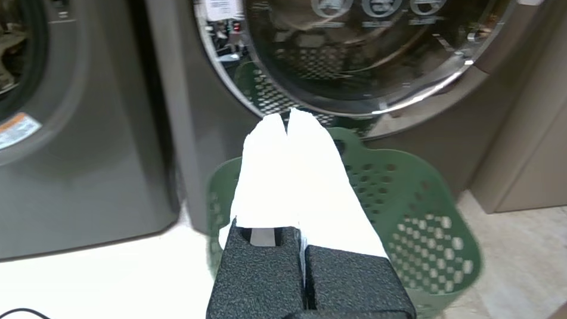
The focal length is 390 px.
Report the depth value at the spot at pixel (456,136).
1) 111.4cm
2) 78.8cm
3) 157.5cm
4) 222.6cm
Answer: 2)
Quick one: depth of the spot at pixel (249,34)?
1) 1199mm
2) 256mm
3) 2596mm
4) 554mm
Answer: 4)
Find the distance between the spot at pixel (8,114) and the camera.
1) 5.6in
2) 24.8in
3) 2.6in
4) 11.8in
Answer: 2)
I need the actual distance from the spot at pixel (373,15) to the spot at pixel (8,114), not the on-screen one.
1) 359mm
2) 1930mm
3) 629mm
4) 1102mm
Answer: 3)
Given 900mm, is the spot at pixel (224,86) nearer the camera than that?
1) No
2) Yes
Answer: 2)
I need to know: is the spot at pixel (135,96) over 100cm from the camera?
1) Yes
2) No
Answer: 2)
